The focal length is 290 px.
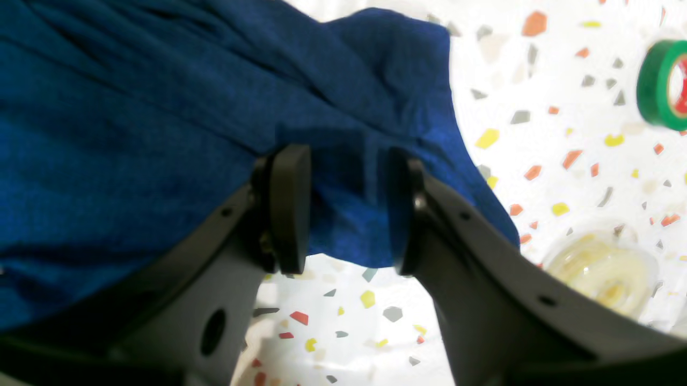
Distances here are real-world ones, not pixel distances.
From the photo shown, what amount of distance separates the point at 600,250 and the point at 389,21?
7.64 inches

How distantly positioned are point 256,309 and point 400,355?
0.369 feet

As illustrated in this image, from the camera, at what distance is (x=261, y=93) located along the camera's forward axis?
0.135m

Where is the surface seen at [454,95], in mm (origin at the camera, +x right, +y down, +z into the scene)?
(59, -53, 158)

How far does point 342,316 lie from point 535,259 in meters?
0.139

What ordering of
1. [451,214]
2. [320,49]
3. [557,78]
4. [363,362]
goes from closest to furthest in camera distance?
[451,214] < [320,49] < [557,78] < [363,362]

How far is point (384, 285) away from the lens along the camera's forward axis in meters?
0.199

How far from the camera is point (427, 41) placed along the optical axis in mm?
138

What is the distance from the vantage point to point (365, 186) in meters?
0.151

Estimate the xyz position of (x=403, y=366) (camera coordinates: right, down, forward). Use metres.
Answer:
(0.045, 0.133, 0.224)

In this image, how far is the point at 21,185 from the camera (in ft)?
0.446

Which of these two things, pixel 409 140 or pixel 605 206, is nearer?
pixel 409 140

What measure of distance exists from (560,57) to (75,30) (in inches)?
9.44

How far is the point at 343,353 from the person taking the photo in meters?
0.215

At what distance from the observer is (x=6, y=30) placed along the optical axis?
0.127m

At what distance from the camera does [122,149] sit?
138 millimetres

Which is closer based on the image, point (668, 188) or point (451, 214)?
point (451, 214)

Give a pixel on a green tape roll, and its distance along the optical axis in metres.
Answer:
[662,86], 0.159 metres
